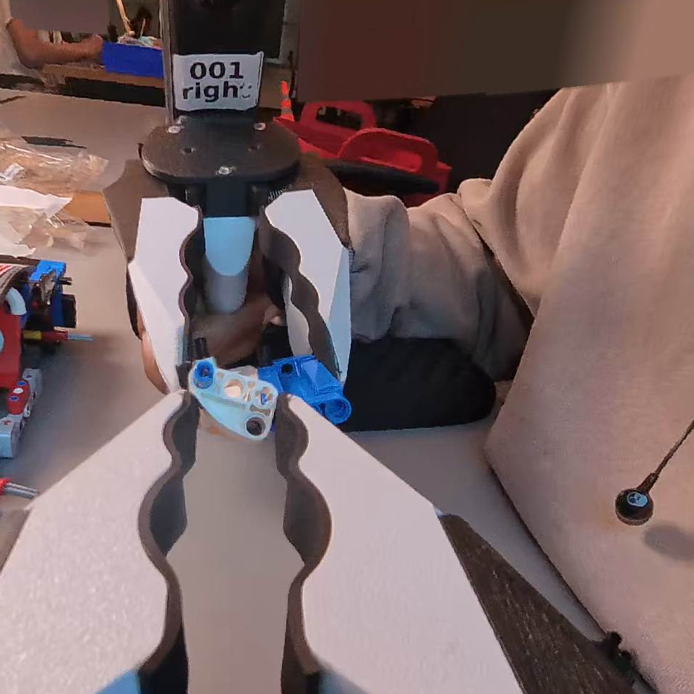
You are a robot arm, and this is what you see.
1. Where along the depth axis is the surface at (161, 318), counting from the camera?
0.206 m
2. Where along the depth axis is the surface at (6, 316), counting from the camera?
0.286 m
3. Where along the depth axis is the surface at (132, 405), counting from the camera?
0.323 m
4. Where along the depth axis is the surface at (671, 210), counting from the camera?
0.278 m
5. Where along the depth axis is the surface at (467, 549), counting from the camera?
0.089 m
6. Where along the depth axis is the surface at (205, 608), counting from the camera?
0.202 m
